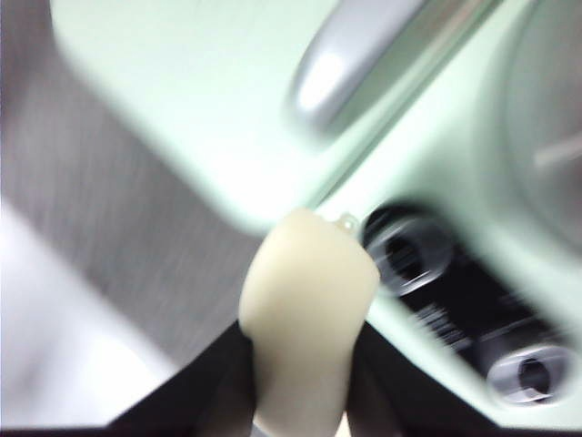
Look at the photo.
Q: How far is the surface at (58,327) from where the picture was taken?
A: approx. 32.0 cm
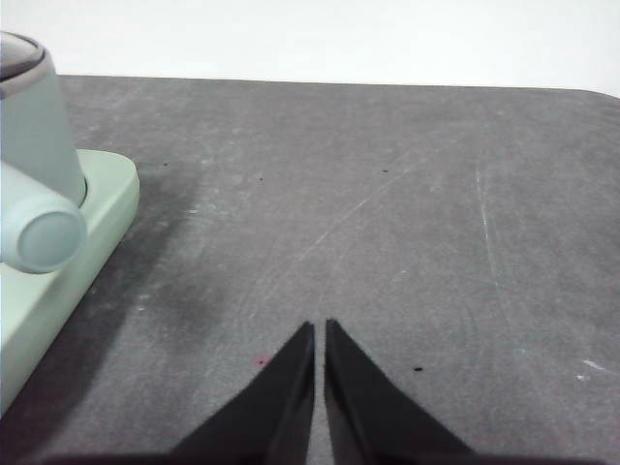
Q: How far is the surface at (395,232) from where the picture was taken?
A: approx. 36.0 cm
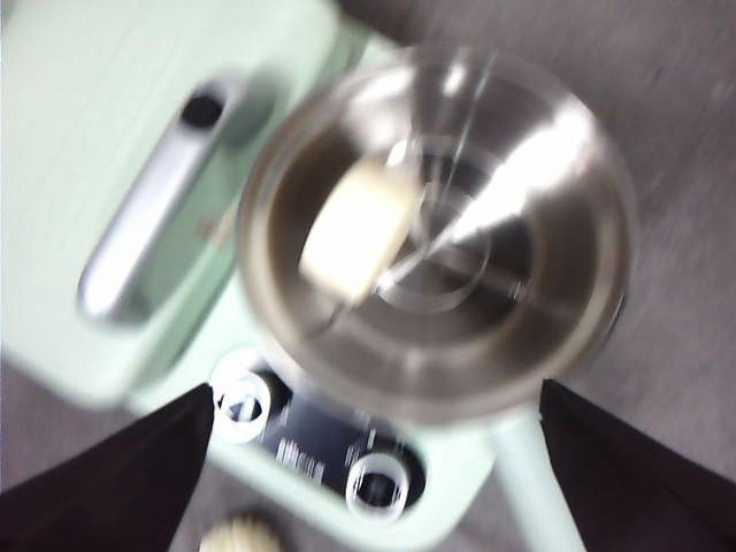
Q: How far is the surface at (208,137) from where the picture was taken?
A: approx. 22.0 cm
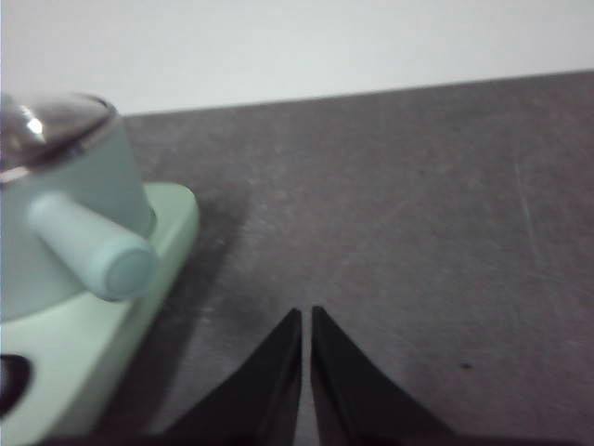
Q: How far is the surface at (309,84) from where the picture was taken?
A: approx. 69.3 cm
